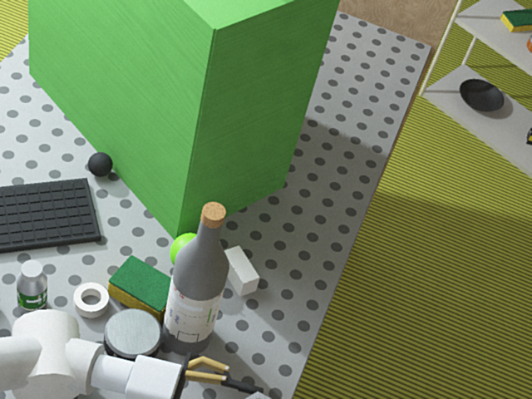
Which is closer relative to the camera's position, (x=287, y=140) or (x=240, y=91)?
(x=240, y=91)

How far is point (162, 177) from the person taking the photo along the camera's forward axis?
4.713 ft

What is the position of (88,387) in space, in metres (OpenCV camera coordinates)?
(-0.240, 0.254, 1.214)

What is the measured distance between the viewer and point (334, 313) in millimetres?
2349

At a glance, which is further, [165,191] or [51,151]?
[51,151]

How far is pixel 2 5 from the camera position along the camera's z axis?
9.482 feet

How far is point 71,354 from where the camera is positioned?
1201 millimetres

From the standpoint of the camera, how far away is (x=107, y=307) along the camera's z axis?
1388 millimetres

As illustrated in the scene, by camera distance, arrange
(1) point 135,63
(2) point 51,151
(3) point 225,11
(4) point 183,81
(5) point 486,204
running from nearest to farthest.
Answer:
(3) point 225,11
(4) point 183,81
(1) point 135,63
(2) point 51,151
(5) point 486,204

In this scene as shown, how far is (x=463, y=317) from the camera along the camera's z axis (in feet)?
7.941

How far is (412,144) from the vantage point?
111.23 inches

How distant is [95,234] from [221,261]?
1.055 feet

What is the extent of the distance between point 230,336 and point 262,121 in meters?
0.337

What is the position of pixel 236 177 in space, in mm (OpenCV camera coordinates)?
(-48, -36, 1473)

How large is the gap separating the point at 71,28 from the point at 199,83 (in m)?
0.346

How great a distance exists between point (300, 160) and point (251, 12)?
0.515 m

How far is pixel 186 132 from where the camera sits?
1.319 m
